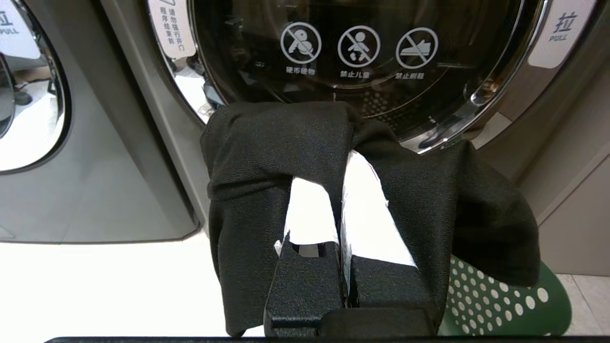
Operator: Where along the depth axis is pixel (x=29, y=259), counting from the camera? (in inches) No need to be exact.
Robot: 32 in
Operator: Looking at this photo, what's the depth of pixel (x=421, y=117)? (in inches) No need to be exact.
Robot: 18 in
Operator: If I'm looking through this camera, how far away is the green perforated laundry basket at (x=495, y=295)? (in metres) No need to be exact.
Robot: 0.55 m
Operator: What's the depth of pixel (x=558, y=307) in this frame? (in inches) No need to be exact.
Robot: 17 in
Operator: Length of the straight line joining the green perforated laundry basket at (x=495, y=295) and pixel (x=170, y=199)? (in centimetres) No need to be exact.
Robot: 69 cm
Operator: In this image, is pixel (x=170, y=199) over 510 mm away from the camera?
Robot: yes
